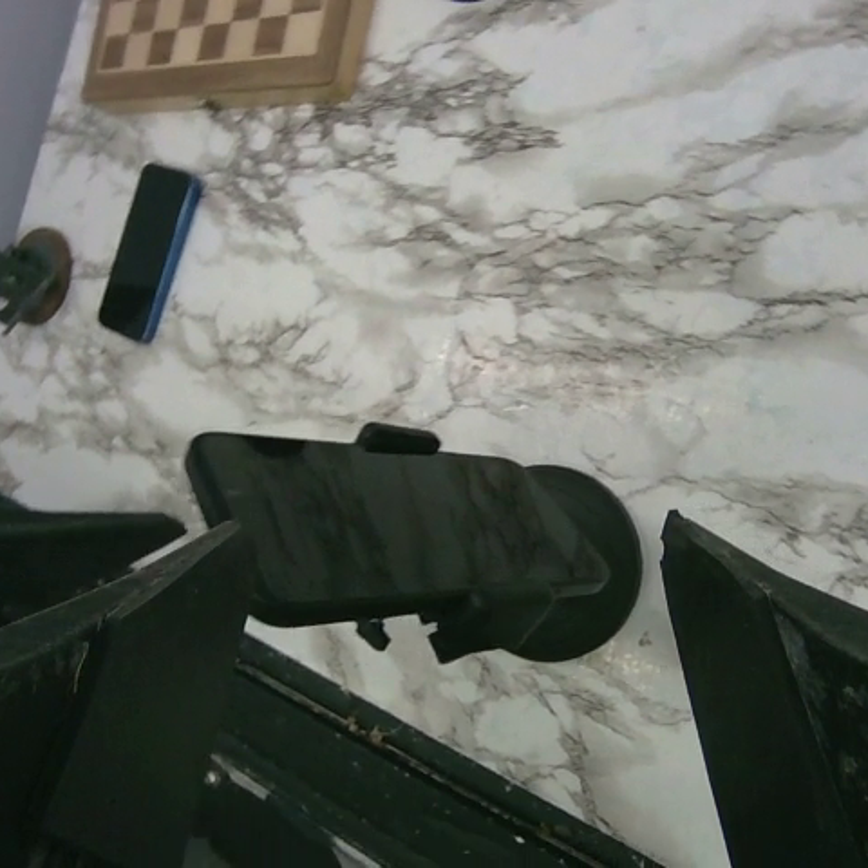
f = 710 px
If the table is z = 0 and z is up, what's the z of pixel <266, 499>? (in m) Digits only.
0.245
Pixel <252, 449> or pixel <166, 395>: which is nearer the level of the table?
pixel <166, 395>
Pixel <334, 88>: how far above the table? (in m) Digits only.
0.015
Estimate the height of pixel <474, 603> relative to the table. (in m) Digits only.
0.205
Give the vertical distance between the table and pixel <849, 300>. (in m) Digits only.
0.000
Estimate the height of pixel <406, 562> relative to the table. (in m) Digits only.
0.216
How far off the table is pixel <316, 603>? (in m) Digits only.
0.252
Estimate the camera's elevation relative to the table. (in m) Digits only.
0.397
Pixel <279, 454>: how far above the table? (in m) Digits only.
0.230
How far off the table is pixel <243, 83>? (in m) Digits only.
0.023
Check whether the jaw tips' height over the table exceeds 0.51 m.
no
